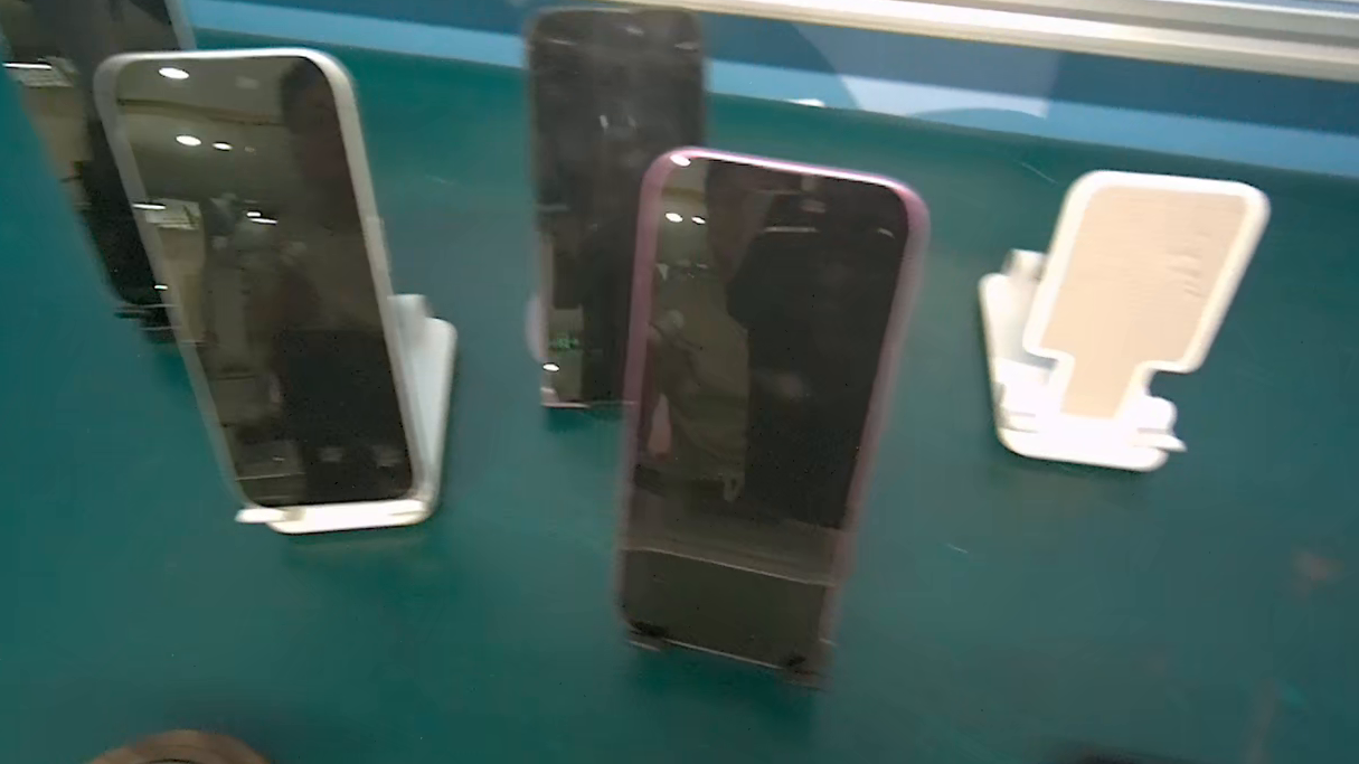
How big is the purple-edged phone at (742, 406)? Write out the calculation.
Actual span ≈ 14.6 cm
Edge pixels: (692, 647), (794, 165)
Span in pixels = √((794 − 692)² + (647 − 165)²) = 493 px
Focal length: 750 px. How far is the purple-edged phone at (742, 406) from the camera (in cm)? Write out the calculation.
Depth = focal length × actual span ÷ span in pixels = 750 × 14.6 ÷ 493 = 22.2 cm
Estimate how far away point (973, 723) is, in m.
0.26
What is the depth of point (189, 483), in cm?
32.3
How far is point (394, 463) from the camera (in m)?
0.29
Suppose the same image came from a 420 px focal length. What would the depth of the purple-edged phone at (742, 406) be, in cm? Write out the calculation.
Depth = focal length × actual span ÷ span in pixels = 420 × 14.6 ÷ 493 = 12.4 cm
